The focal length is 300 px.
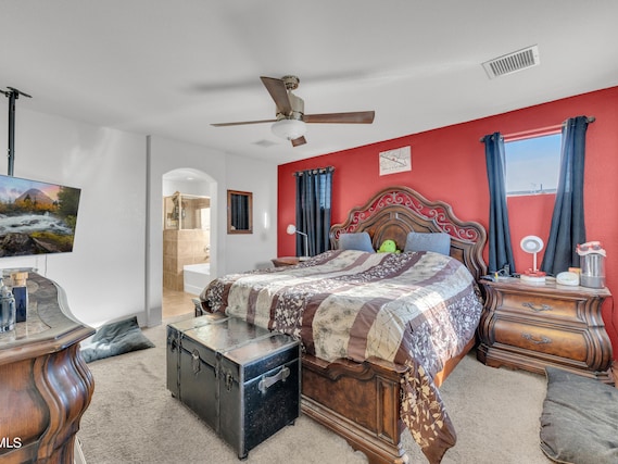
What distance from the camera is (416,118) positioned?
345 centimetres

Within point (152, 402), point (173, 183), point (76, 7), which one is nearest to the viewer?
point (76, 7)

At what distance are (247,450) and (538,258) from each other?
3250mm

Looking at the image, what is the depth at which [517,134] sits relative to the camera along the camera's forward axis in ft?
10.8

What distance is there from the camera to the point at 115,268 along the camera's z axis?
363 centimetres

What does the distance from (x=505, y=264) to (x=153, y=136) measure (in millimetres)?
4500

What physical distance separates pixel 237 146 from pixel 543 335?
13.7 feet

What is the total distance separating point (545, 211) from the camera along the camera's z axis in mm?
3161

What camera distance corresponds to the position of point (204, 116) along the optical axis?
3234 millimetres

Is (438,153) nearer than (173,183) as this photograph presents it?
Yes

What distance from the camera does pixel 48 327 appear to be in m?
0.87

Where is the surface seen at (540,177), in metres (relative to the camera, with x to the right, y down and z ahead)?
(2.39, -0.57, 3.23)

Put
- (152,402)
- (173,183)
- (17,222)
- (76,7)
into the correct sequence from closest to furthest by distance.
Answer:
1. (76,7)
2. (152,402)
3. (17,222)
4. (173,183)

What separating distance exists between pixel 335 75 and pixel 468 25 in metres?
0.94

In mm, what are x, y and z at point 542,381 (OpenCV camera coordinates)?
(1941, 1251, 2594)

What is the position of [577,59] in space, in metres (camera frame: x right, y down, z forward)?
(2.00, -1.29, 2.34)

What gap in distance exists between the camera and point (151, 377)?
2.53 meters

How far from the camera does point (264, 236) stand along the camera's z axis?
5.46m

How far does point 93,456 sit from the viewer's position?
5.40 feet

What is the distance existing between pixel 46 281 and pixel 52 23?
5.12ft

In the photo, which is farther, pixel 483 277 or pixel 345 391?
pixel 483 277

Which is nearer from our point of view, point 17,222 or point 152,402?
point 152,402

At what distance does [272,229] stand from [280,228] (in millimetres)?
175
